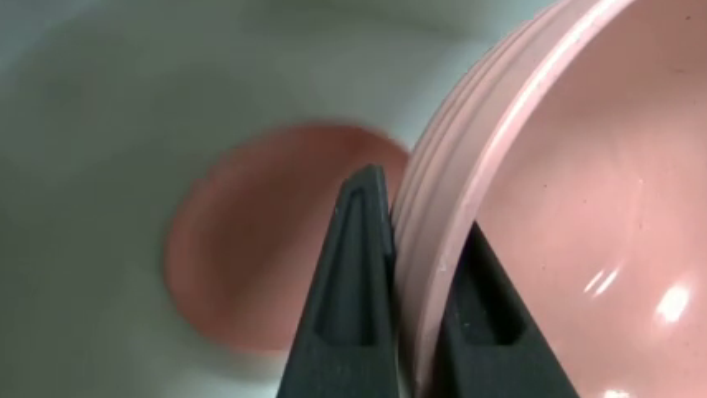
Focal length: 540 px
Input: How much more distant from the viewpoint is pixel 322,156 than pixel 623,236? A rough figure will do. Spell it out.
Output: twenty centimetres
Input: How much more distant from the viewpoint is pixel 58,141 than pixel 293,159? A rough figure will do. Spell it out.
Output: ten centimetres
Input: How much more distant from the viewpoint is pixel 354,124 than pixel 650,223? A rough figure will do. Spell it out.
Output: twenty centimetres
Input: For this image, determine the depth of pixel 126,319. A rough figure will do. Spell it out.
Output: thirty-four centimetres
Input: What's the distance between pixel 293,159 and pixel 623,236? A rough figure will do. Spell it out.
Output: twenty-four centimetres
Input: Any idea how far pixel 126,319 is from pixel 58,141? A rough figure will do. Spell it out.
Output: twenty-three centimetres
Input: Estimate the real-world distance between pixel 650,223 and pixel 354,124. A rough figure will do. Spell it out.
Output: twenty-four centimetres
